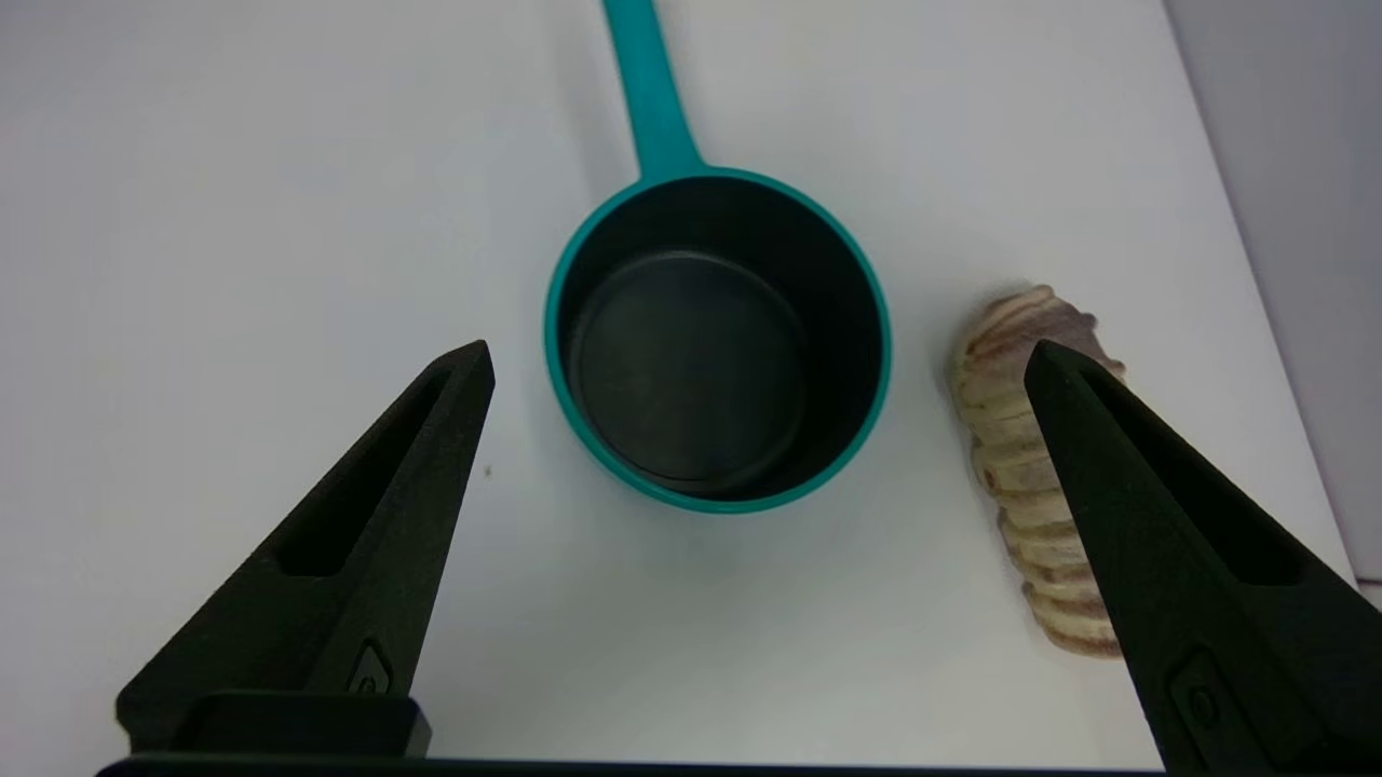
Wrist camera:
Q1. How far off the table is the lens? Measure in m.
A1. The camera is at 0.275 meters.

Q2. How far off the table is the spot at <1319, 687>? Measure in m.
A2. Its height is 0.222 meters.

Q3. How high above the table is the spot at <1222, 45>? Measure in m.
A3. It's 0.022 meters up.

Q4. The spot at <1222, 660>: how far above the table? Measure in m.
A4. It's 0.213 meters up.

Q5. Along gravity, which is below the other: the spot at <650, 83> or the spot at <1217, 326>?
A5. The spot at <1217, 326> is lower.

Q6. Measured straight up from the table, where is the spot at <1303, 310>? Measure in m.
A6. Its height is 0.017 meters.

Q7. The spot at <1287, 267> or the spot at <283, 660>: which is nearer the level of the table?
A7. It's the spot at <1287, 267>.

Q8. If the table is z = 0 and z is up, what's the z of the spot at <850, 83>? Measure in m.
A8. It's 0.000 meters up.

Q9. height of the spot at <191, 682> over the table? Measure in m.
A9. Its height is 0.204 meters.

